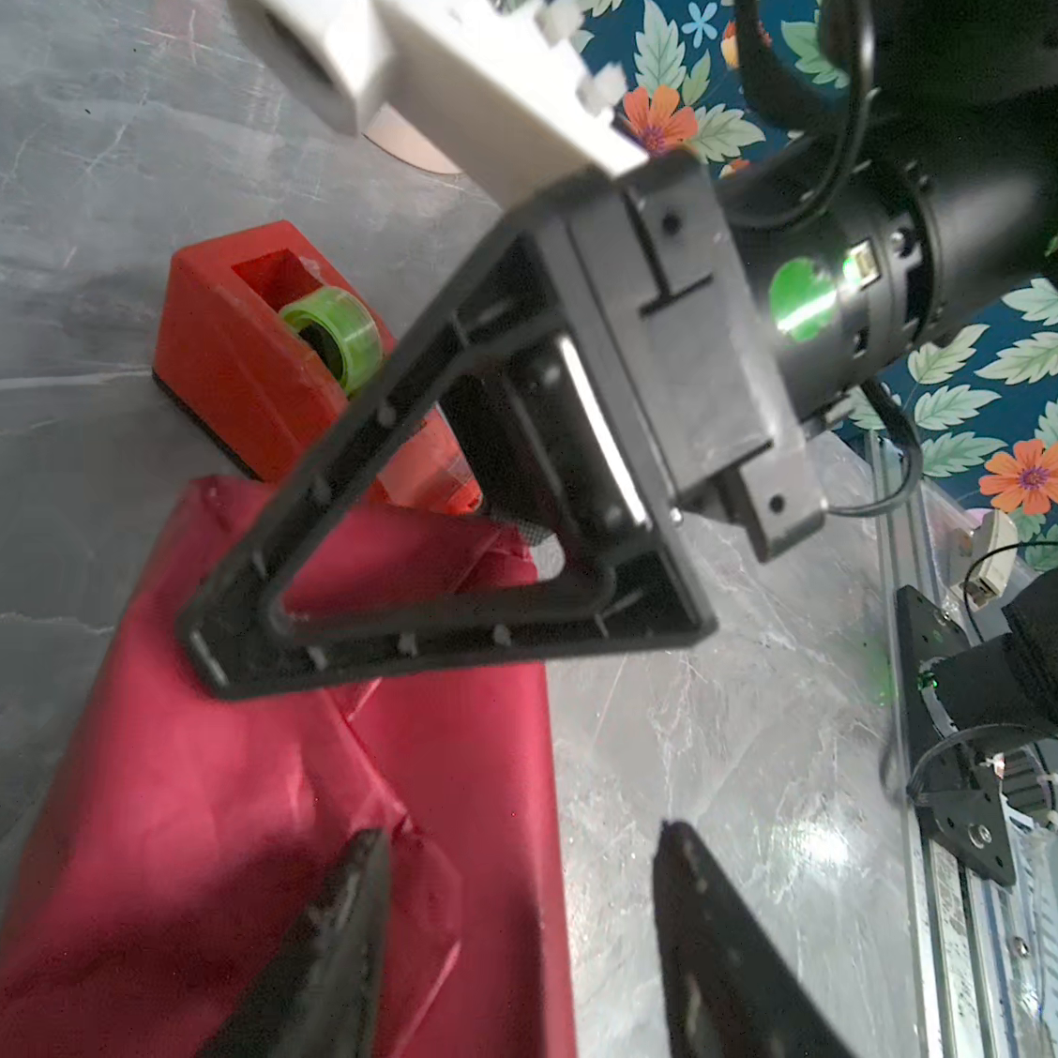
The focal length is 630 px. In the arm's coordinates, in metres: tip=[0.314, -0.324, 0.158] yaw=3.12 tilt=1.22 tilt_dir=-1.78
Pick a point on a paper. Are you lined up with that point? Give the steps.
Paper: pixel (248, 810)
Where the gripper would land if it went straight down: (296, 978)
Error right in the image ≈ -0.038 m
Error up in the image ≈ 0.007 m
Image right, in the arm's axes = (cos(yaw), sin(yaw)) = (cos(3.12), sin(3.12)) = (-1.000, 0.022)
Image up, in the arm's axes = (-sin(yaw), cos(yaw)) = (-0.022, -1.000)
Move = error right * image right + error up * image up = -0.038 * (-1.000, 0.022) + 0.007 * (-0.022, -1.000) = (0.038, -0.008) m
Target = tip + move = (0.314, -0.324) + (0.038, -0.008) = (0.352, -0.332) m
Distance to move = sqrt(0.038^2 + (-0.008)^2) = 0.039 m
Lined up (within 0.02 m)? 0.039 >= 0.02, so no
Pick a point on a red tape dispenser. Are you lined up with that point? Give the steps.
Red tape dispenser: pixel (248, 351)
Where the gripper would land if it went straight down: (296, 978)
Error right in the image ≈ -0.072 m
Error up in the image ≈ 0.171 m
Image right, in the arm's axes = (cos(yaw), sin(yaw)) = (cos(3.12), sin(3.12)) = (-1.000, 0.022)
Image up, in the arm's axes = (-sin(yaw), cos(yaw)) = (-0.022, -1.000)
Move = error right * image right + error up * image up = -0.072 * (-1.000, 0.022) + 0.171 * (-0.022, -1.000) = (0.068, -0.173) m
Target = tip + move = (0.314, -0.324) + (0.068, -0.173) = (0.382, -0.497) m
Distance to move = sqrt(0.068^2 + (-0.173)^2) = 0.186 m
Lined up (within 0.02 m)? 0.186 >= 0.02, so no
